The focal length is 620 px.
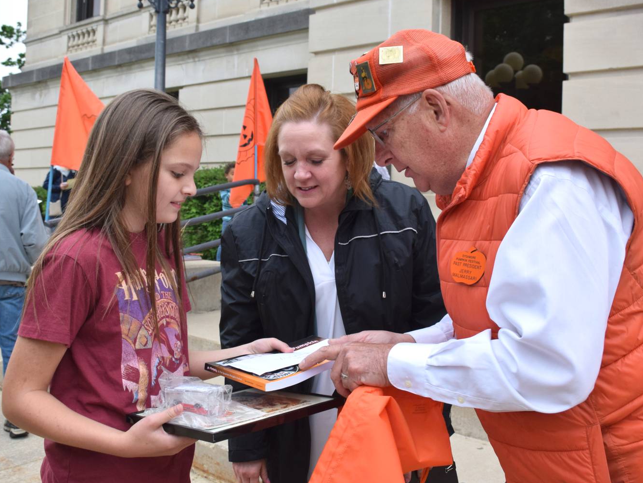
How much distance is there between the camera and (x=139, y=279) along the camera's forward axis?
182 cm

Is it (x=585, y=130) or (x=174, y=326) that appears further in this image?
(x=174, y=326)

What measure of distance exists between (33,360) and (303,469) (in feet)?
3.59

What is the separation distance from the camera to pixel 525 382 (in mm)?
1393

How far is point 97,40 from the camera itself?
15.3 meters

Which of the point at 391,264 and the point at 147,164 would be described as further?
the point at 391,264

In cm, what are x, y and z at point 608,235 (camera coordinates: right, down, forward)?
(65, -1, 141)

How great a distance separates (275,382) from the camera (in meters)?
1.78

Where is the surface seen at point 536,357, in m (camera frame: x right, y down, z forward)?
(0.47, 0.26, 1.37)

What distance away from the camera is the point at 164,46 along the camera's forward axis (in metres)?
7.18

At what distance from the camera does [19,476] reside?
4262 millimetres

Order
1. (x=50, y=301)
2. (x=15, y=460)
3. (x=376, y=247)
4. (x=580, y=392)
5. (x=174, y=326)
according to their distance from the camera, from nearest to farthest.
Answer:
(x=580, y=392)
(x=50, y=301)
(x=174, y=326)
(x=376, y=247)
(x=15, y=460)

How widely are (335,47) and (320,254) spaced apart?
22.4ft

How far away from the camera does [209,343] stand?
18.5 feet

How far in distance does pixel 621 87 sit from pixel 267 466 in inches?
219

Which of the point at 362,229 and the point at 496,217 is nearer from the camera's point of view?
the point at 496,217

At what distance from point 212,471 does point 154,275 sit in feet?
8.74

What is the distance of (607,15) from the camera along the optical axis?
6319 millimetres

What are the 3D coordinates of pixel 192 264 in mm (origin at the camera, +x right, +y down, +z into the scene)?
(-1649, 293, 7987)

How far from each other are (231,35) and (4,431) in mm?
8553

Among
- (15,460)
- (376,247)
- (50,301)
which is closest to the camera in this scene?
(50,301)

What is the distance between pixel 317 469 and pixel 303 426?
2.02 ft

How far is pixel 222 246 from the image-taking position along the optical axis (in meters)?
2.37
